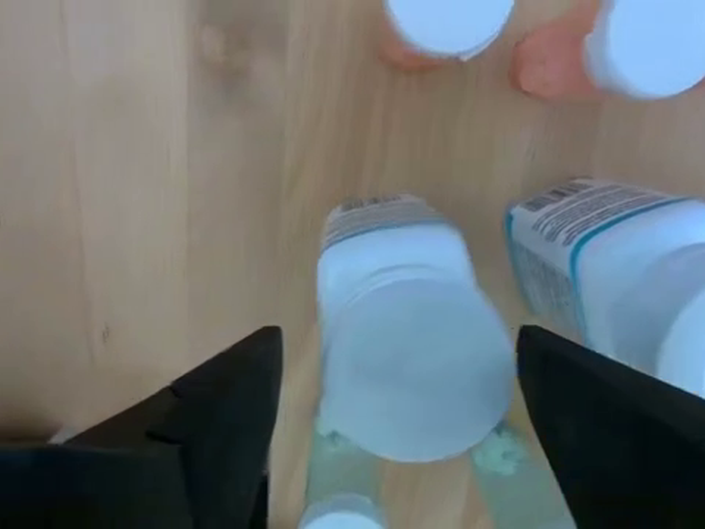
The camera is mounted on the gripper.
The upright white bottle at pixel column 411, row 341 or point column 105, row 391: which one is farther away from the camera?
point column 105, row 391

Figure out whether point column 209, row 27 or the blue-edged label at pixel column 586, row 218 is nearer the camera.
the blue-edged label at pixel column 586, row 218

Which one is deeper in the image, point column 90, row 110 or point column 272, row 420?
point column 90, row 110

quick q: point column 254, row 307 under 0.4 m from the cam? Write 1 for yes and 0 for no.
1

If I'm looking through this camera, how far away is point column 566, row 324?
0.138 m

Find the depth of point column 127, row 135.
0.203 m

